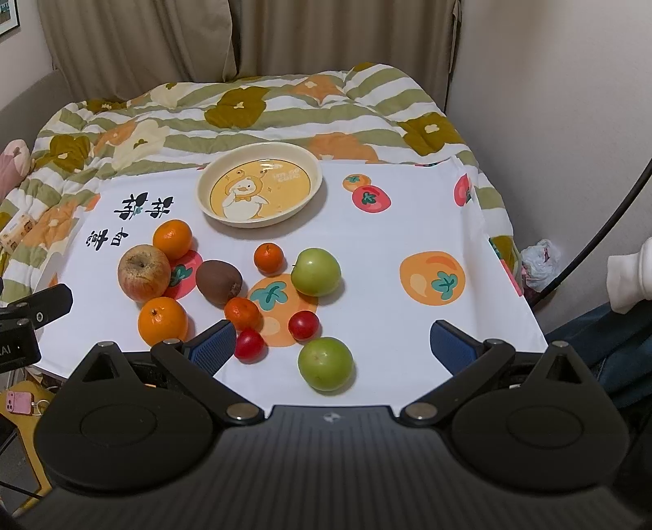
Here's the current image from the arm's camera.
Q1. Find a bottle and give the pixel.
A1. I can't find the bottle in this picture.

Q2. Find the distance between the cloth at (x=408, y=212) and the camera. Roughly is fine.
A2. 45 cm.

